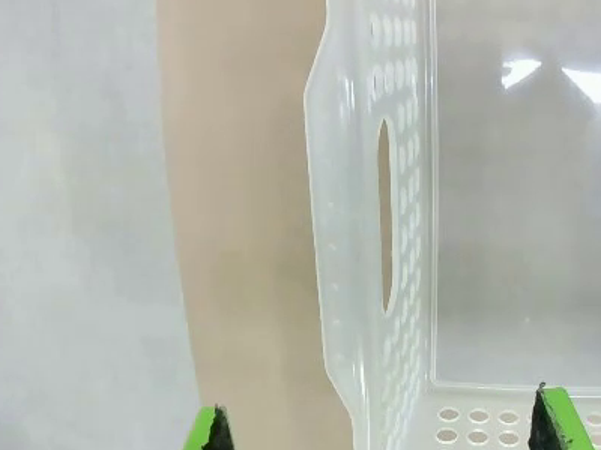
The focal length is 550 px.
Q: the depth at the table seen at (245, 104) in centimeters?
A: 19.7 cm.
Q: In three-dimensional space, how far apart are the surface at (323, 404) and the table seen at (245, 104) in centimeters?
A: 13.2 cm.
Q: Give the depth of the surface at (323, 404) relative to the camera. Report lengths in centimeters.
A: 23.1 cm.
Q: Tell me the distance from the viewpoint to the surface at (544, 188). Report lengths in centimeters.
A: 17.3 cm.
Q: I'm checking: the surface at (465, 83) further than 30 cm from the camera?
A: Nope.
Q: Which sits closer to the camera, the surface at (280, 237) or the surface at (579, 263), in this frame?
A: The surface at (579, 263).
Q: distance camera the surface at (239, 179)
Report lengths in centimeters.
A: 20.8 cm.
